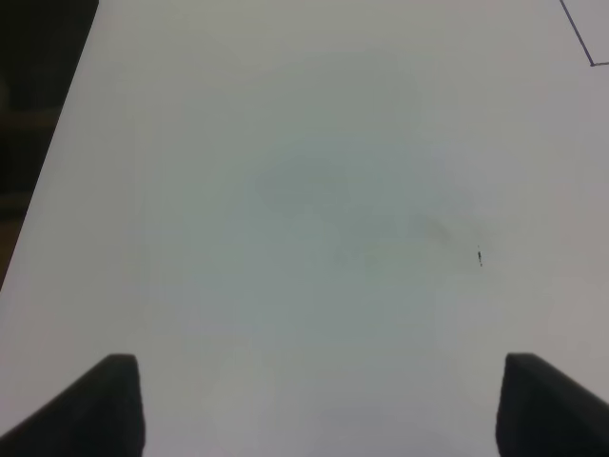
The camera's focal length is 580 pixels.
What's the distance to the point at (x=43, y=267) from the camera position?
[1] 423 mm
[2] 612 mm

[1] 423 mm

Which is the more faraway one, the point at (x=271, y=320) or the point at (x=306, y=179)?
[1] the point at (x=271, y=320)
[2] the point at (x=306, y=179)

[2] the point at (x=306, y=179)

Which is closer to where the photo was taken from, the point at (x=470, y=81) or the point at (x=410, y=307)?
[1] the point at (x=470, y=81)
[2] the point at (x=410, y=307)

[2] the point at (x=410, y=307)

